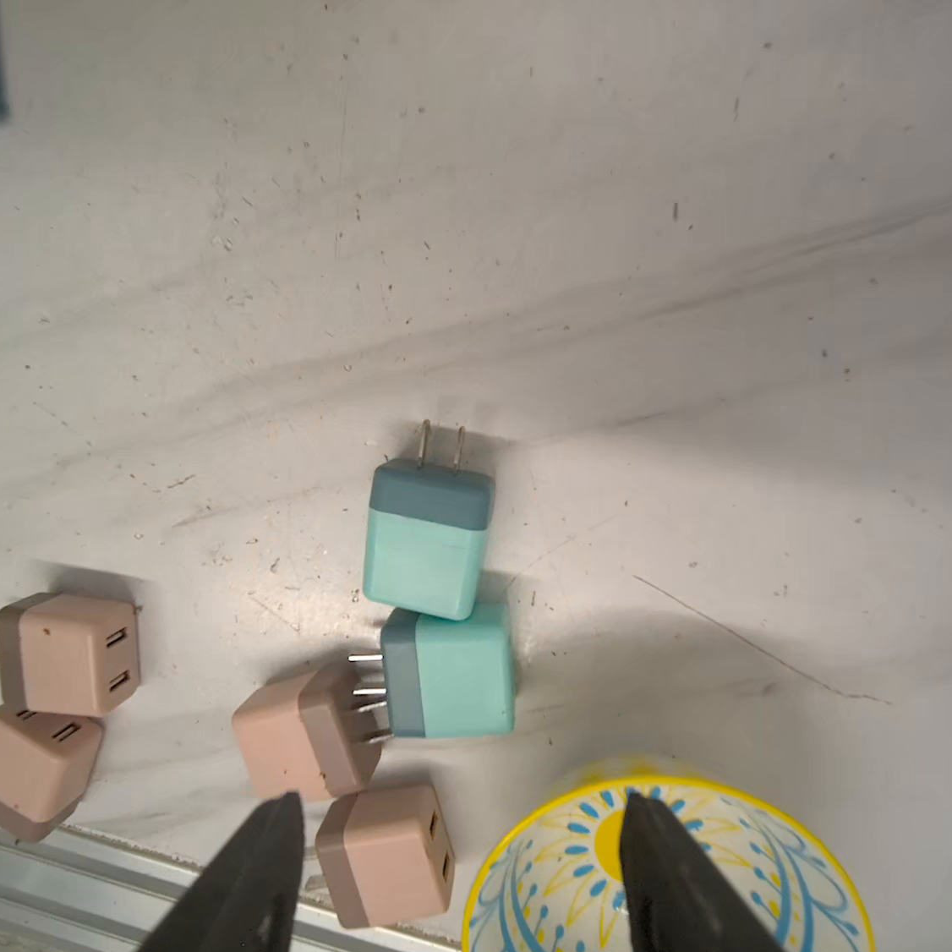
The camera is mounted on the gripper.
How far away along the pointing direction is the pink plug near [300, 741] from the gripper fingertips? ~3.5 in
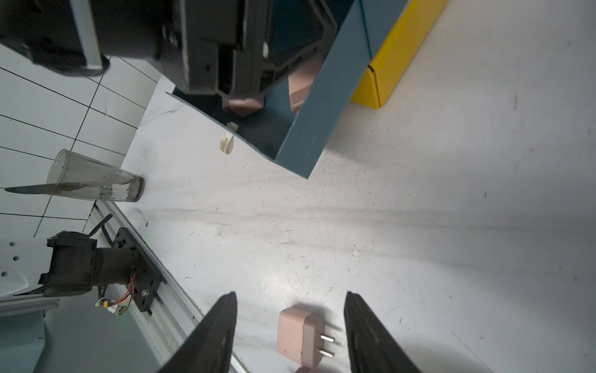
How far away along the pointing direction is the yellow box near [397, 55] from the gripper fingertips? ~7.5 in
